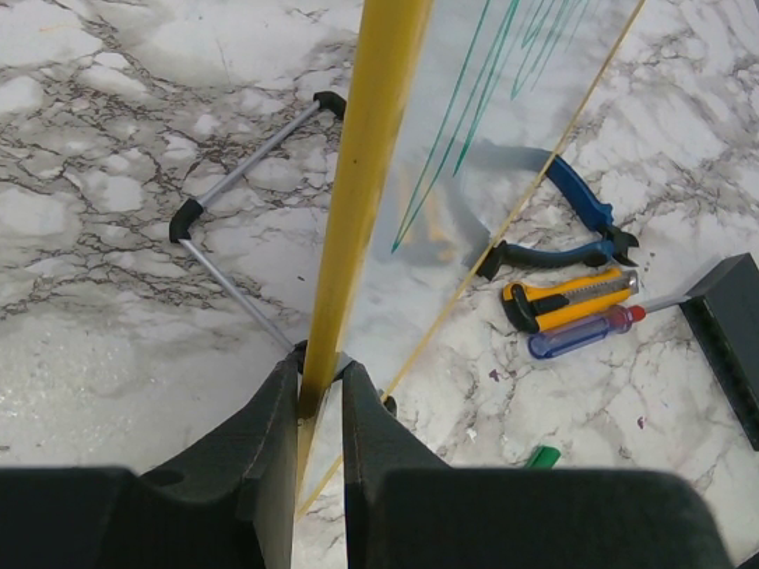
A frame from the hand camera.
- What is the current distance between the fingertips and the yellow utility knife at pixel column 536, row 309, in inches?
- The distance separating the yellow utility knife at pixel column 536, row 309 from the fingertips is 11.0 inches.
